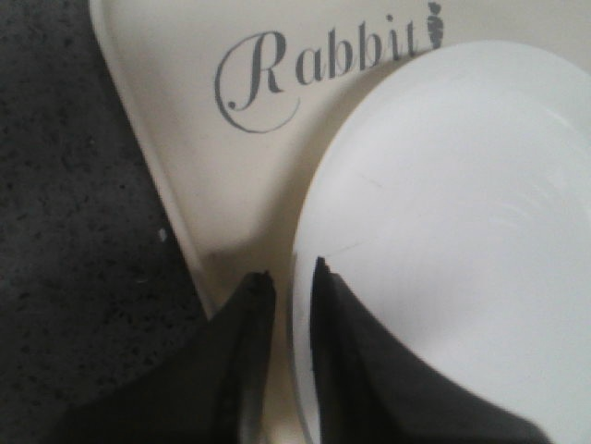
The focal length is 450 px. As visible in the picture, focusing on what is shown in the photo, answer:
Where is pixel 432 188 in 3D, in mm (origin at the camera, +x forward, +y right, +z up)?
(164, 49, 5)

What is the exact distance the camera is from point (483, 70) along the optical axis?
0.167 meters

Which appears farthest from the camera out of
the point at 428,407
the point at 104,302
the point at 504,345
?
the point at 504,345

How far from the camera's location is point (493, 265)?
0.171 metres

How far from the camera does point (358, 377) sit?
0.260 feet

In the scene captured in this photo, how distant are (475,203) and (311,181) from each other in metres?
0.066

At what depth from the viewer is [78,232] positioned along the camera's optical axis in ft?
0.410

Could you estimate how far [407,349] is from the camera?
0.085 meters

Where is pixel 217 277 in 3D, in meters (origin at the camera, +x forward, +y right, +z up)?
(0.134, -0.023, -0.023)

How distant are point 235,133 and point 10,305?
0.077 meters

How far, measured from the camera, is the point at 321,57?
15.7cm

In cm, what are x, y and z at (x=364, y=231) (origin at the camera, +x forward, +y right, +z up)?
(15.1, 2.3, -1.0)

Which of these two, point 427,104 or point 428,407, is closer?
point 428,407

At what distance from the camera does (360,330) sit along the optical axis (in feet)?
0.300

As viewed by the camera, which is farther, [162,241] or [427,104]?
[427,104]

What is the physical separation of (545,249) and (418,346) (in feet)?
0.230

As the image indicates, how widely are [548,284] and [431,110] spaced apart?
8.4 cm

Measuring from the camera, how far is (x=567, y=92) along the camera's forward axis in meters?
0.181

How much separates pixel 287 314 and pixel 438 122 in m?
0.089

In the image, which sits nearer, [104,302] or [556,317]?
[104,302]

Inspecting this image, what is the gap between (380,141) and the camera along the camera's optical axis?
0.515 feet

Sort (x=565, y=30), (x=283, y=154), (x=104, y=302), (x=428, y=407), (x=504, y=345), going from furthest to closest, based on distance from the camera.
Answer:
1. (x=565, y=30)
2. (x=504, y=345)
3. (x=283, y=154)
4. (x=104, y=302)
5. (x=428, y=407)
